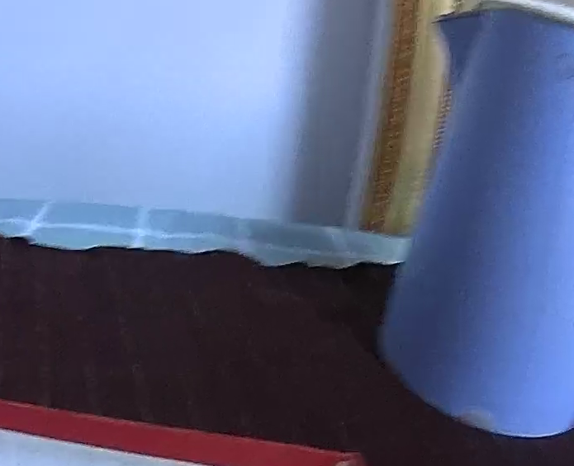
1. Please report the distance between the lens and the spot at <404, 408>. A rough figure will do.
33 cm
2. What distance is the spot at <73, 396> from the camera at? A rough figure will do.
28 cm
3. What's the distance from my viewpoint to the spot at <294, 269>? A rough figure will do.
46 cm
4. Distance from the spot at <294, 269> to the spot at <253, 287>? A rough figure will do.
5 cm
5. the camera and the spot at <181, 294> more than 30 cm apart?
Yes
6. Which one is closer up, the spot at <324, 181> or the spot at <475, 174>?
The spot at <475, 174>
